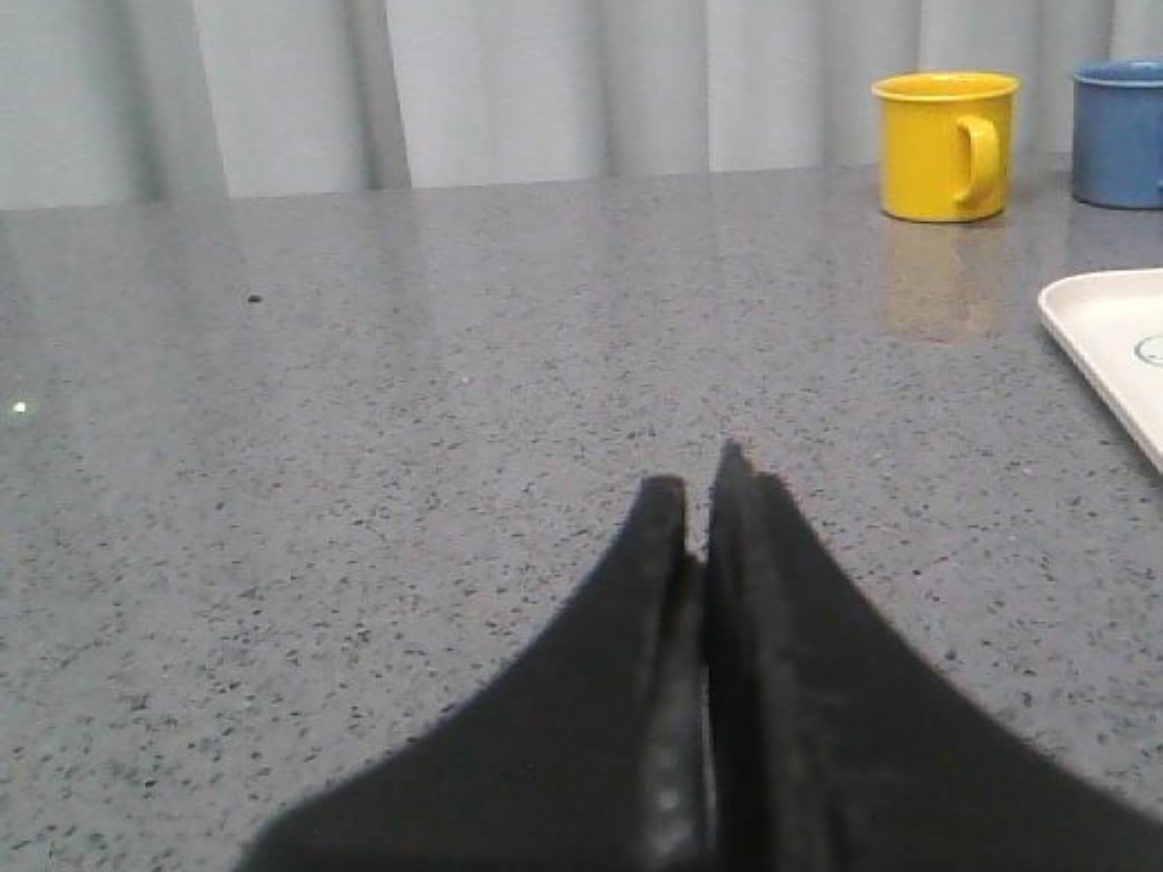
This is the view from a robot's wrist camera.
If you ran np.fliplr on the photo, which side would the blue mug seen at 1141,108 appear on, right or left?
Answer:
left
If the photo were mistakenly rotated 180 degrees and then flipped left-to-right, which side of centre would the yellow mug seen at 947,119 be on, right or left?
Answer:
right
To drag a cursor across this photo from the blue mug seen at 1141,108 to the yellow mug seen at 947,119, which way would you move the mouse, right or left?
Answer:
left
